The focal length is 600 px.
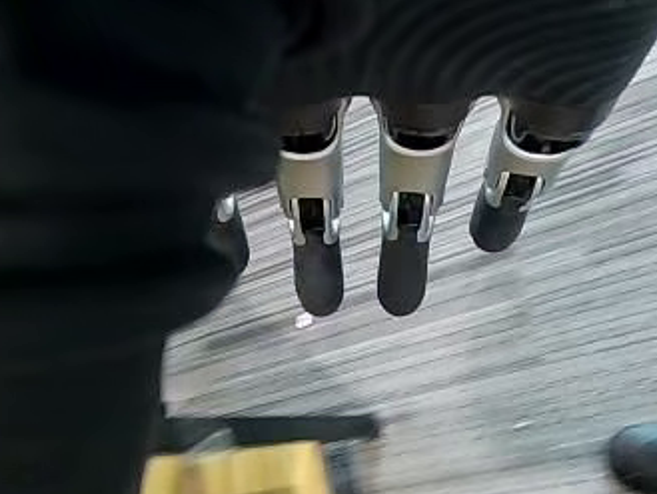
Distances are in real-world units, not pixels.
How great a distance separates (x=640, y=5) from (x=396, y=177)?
0.065 meters

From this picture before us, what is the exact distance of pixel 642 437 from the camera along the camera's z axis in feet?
1.548

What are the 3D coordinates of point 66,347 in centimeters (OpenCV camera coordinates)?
(-2.2, 0.9, 5.1)

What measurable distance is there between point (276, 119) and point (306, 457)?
1.644 feet

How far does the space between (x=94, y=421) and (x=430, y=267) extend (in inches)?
22.31

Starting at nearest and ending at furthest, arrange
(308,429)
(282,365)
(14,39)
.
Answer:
(14,39) < (308,429) < (282,365)

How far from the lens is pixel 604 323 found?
0.515 metres

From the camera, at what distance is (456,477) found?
55.2 centimetres

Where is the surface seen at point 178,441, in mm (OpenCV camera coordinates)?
(-91, 118, 361)

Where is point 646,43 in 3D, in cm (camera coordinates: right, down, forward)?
(4.2, -2.7, 8.1)

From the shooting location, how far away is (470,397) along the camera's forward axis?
562 millimetres

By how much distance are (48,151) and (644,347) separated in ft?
1.783

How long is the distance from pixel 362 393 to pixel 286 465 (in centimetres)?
12.2

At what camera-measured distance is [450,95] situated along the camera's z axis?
0.082 meters

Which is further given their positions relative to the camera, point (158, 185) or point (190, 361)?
point (190, 361)

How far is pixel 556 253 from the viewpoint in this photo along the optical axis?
0.548 metres

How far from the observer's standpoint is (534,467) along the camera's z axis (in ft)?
1.705

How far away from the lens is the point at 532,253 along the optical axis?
56.0 centimetres

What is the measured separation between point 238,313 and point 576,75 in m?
0.656

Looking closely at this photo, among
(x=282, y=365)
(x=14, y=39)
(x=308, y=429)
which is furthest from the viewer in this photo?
(x=282, y=365)

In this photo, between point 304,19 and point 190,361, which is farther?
point 190,361

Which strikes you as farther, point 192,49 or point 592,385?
point 592,385

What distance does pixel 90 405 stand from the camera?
0.055 m
